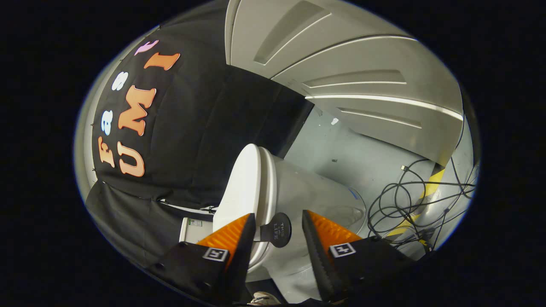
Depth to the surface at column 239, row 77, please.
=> ~80.0 cm
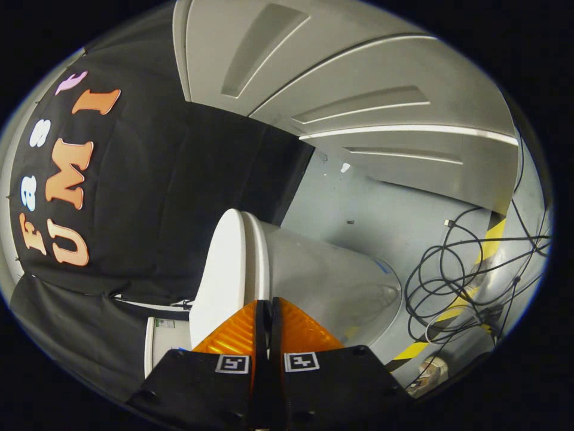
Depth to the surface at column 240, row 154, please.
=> ~98.9 cm
